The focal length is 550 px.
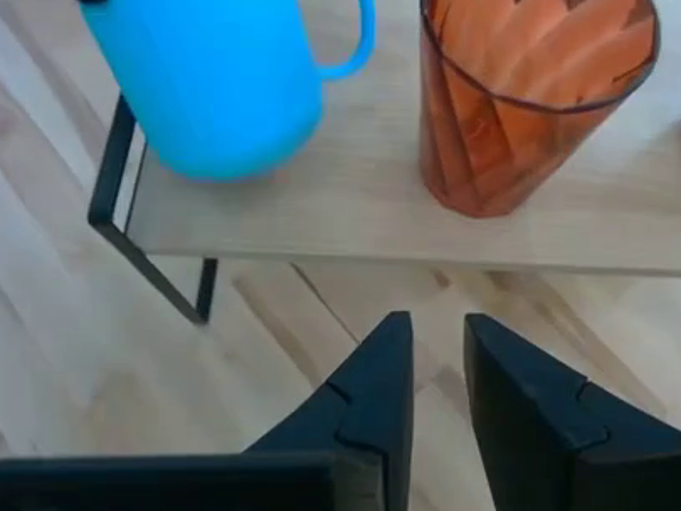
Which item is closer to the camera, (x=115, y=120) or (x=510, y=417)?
(x=510, y=417)

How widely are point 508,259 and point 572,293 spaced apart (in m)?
0.172

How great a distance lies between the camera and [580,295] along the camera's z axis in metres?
0.416

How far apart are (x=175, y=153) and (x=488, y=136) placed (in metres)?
0.133

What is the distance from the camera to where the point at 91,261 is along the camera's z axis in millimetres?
443

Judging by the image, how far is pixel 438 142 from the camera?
9.07 inches

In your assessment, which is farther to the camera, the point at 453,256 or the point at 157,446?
the point at 157,446

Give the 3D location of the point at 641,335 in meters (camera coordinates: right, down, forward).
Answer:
(0.234, 0.062, 0.402)

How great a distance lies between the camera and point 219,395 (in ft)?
1.315

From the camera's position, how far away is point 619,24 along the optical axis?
198 millimetres

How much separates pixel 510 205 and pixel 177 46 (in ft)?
0.545

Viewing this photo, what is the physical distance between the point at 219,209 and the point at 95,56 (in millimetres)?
321

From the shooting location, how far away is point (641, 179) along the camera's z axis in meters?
0.291

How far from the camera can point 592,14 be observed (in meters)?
0.206

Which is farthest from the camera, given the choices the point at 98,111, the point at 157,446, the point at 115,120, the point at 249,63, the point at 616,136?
the point at 98,111

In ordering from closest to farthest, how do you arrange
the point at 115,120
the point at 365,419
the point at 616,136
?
1. the point at 365,419
2. the point at 115,120
3. the point at 616,136

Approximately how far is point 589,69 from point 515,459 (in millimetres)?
190

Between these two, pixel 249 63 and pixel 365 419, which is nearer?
pixel 365 419

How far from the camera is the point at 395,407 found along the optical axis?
0.223ft

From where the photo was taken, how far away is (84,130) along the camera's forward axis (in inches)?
19.25

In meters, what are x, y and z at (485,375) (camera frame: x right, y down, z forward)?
(0.025, 0.020, 0.091)

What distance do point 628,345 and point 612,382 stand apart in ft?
0.107

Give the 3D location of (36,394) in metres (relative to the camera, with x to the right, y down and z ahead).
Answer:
(-0.211, 0.097, 0.407)
